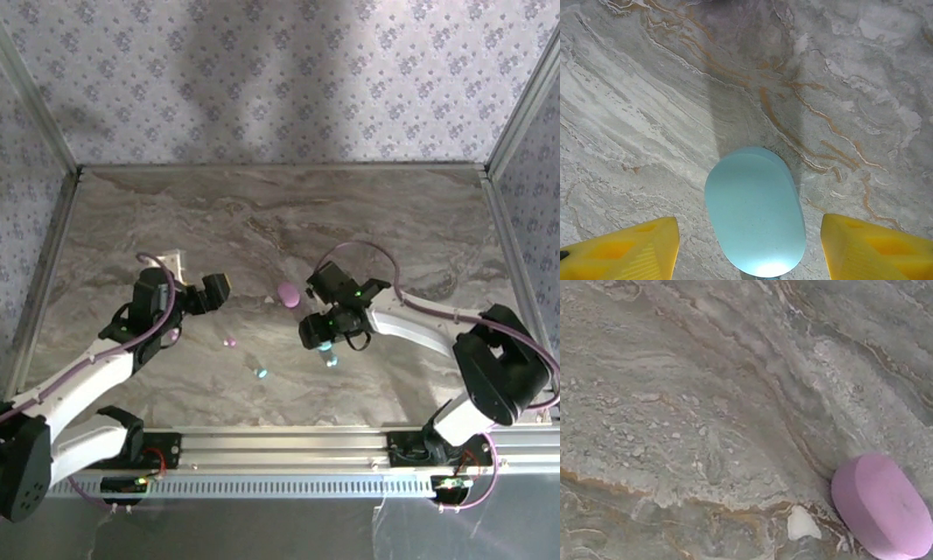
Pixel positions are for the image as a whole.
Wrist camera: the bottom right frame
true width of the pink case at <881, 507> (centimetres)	5.8
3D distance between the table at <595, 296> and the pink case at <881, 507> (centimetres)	18.6
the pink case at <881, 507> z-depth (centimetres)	25.0
